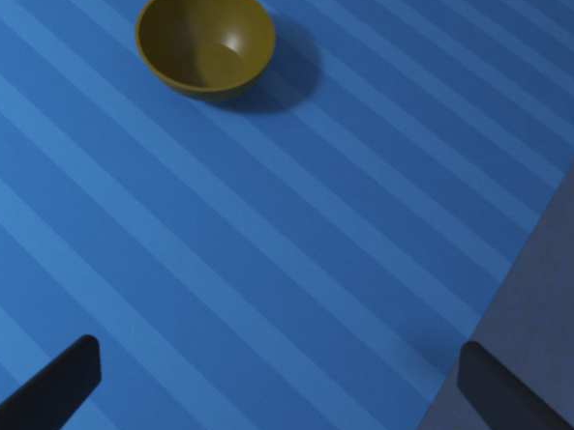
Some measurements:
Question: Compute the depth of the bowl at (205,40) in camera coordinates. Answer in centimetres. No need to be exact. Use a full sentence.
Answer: The camera's distance to the bowl at (205,40) comes out to 29 centimeters.

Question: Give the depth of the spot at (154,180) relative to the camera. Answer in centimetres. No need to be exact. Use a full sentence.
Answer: The spot at (154,180) has a depth from the camera of 25 centimeters.

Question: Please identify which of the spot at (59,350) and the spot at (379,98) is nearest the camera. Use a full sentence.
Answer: Measured from the camera, the closer of the spot at (59,350) and the spot at (379,98) is the spot at (59,350).

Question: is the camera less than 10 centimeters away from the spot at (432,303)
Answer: no

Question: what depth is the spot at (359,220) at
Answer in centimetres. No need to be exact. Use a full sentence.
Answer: Measured from the camera, the spot at (359,220) is 26 centimeters away.

